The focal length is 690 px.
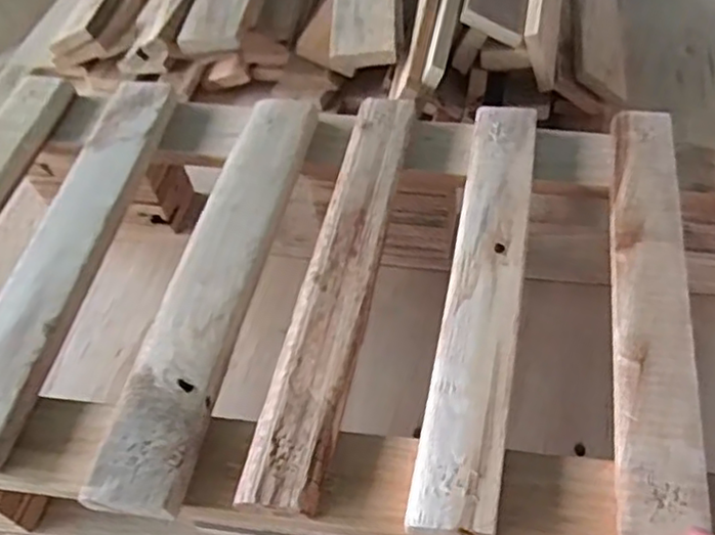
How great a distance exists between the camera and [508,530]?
35.8cm

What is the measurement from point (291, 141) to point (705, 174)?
328mm

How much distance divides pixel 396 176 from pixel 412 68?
158 mm

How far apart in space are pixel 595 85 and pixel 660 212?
27.0 centimetres

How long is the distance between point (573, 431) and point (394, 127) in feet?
0.929

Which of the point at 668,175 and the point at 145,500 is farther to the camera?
the point at 668,175

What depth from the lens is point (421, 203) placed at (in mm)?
593

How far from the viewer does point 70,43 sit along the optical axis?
0.936m

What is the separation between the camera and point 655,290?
435mm

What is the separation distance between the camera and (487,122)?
56.6 cm

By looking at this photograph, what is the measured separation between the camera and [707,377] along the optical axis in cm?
53.6

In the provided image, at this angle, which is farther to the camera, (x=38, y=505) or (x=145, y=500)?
(x=38, y=505)

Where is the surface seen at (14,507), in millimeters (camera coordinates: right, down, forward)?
(-237, 171, 494)

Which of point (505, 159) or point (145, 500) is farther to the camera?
point (505, 159)

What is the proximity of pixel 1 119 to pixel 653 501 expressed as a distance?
602mm

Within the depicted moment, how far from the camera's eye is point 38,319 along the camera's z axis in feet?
1.594

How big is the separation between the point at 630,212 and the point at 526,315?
15.7 centimetres

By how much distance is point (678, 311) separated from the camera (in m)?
0.420

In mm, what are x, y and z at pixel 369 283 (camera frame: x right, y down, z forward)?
(10, 13, 475)

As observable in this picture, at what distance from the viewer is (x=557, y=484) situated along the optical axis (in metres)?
0.374

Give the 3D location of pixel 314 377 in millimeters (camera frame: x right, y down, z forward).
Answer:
(-24, 69, 422)
